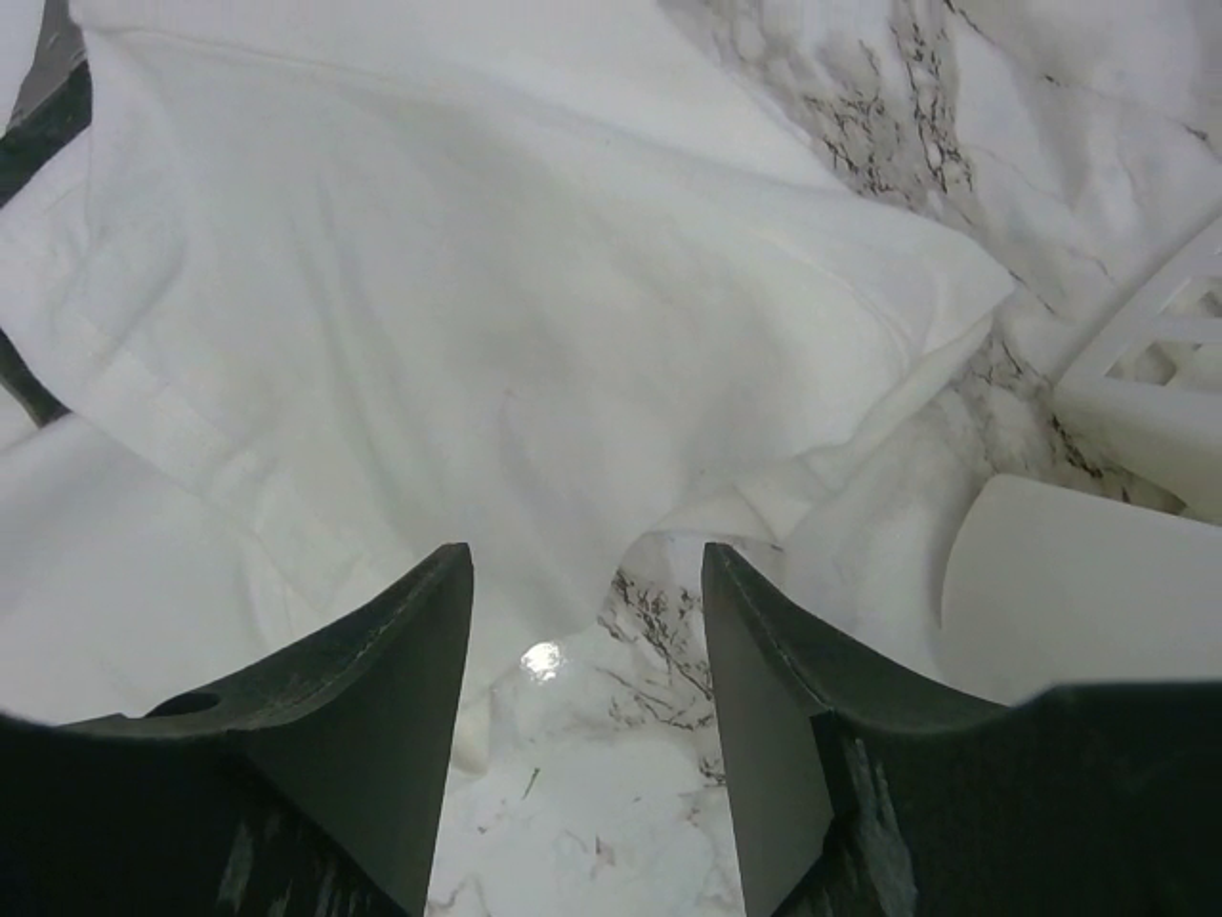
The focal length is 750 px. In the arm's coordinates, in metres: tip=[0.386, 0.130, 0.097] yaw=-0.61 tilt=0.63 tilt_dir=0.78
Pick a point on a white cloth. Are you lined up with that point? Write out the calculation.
White cloth: pixel (405, 297)
Spot straight below the gripper: (561, 461)
Gap right in the image ≈ -0.042 m
Gap up in the image ≈ 0.050 m
Image right, in the arm's axes = (cos(yaw), sin(yaw)) = (cos(-0.61), sin(-0.61)) = (0.820, -0.573)
Image up, in the arm's axes = (-sin(yaw), cos(yaw)) = (0.573, 0.820)
Move = gap right * image right + gap up * image up = -0.042 * (0.820, -0.573) + 0.050 * (0.573, 0.820) = (-0.006, 0.065) m
New position = tip + move = (0.386, 0.130) + (-0.006, 0.065) = (0.380, 0.195) m
Length of the move = sqrt((-0.006)^2 + 0.065^2) = 0.065 m
Lined up (within 0.02 m)? 0.065 >= 0.02, so no
